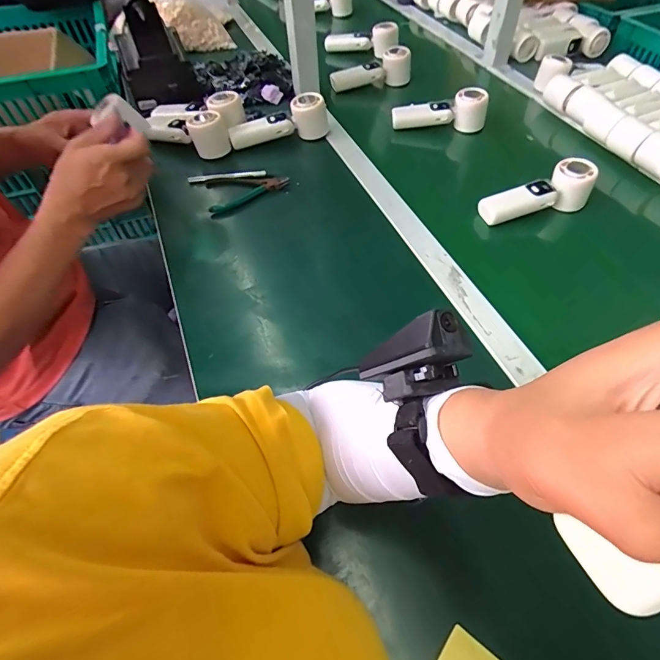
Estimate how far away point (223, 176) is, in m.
0.637
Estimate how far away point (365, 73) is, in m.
0.808
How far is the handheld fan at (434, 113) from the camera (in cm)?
74.4
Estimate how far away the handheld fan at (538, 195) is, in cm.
58.9
